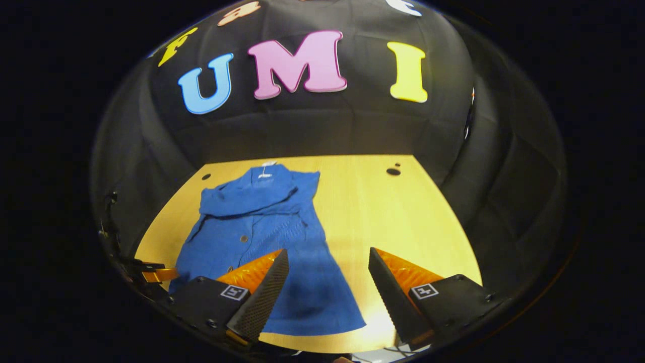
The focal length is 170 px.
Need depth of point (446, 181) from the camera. That's 28.7 in.
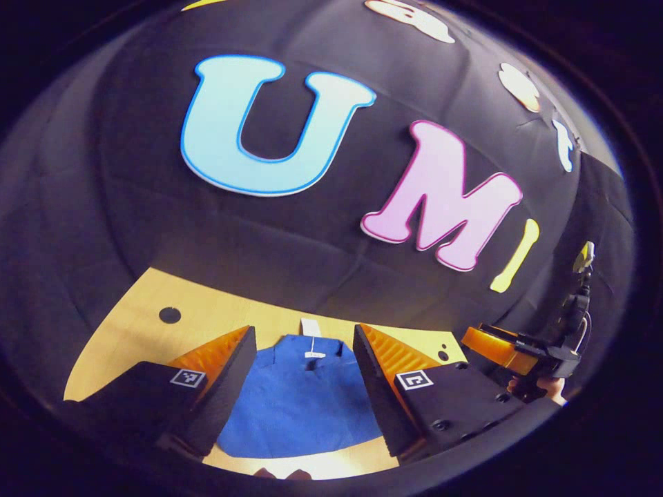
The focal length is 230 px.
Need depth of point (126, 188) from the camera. That's 12.0 in.
